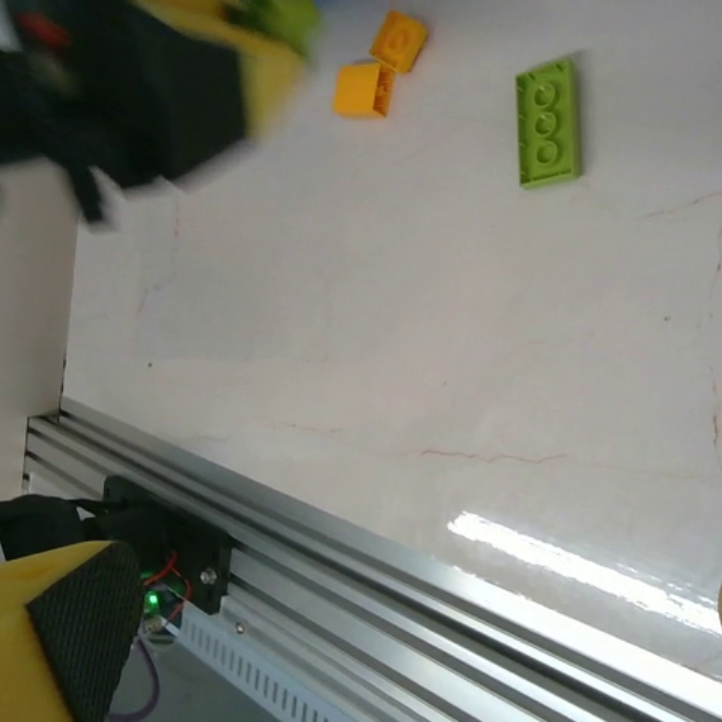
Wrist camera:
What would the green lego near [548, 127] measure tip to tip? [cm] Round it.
Approx. 7 cm
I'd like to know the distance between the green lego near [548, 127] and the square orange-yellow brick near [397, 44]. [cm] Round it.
Approx. 13 cm
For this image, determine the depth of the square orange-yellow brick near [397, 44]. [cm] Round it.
Approx. 38 cm
